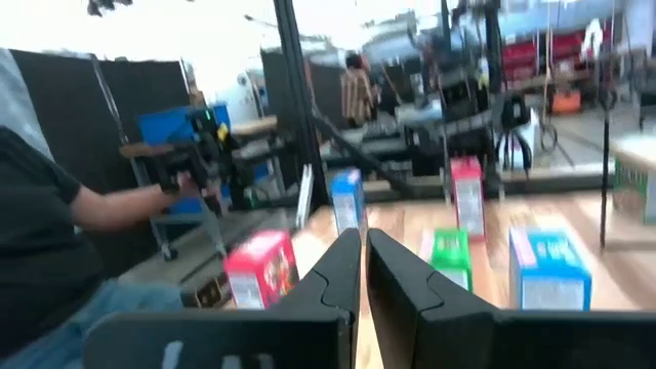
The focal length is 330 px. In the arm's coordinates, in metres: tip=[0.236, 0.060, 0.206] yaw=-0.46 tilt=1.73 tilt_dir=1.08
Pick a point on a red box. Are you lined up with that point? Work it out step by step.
Red box: at (260, 264)
Where the gripper would land if lowered vertically: below the image
Error right in the image ≈ -0.099 m
Error up in the image ≈ 0.210 m
Image right, in the arm's axes = (cos(yaw), sin(yaw)) = (cos(-0.46), sin(-0.46)) = (0.896, -0.444)
Image up, in the arm's axes = (-sin(yaw), cos(yaw)) = (0.444, 0.896)
Move = error right · image right + error up · image up = -0.099 · (0.896, -0.444) + 0.210 · (0.444, 0.896) = (0.005, 0.232) m
Target = tip + move = (0.236, 0.060) + (0.005, 0.232) = (0.241, 0.292) m
Distance to move = √(0.005² + 0.232²) = 0.232 m
Lined up (within 0.02 m)? 0.232 ≥ 0.02, so no
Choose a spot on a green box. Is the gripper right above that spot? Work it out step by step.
Green box: at (449, 257)
Where the gripper would land if lowered vertically: below the image
Error right in the image ≈ 0.072 m
Error up in the image ≈ 0.147 m
Image right, in the arm's axes = (cos(yaw), sin(yaw)) = (cos(-0.46), sin(-0.46)) = (0.896, -0.444)
Image up, in the arm's axes = (-sin(yaw), cos(yaw)) = (0.444, 0.896)
Move = error right · image right + error up · image up = 0.072 · (0.896, -0.444) + 0.147 · (0.444, 0.896) = (0.130, 0.100) m
Target = tip + move = (0.236, 0.060) + (0.130, 0.100) = (0.366, 0.160) m
Distance to move = √(0.130² + 0.100²) = 0.164 m
Lined up (within 0.02 m)? 0.164 ≥ 0.02, so no
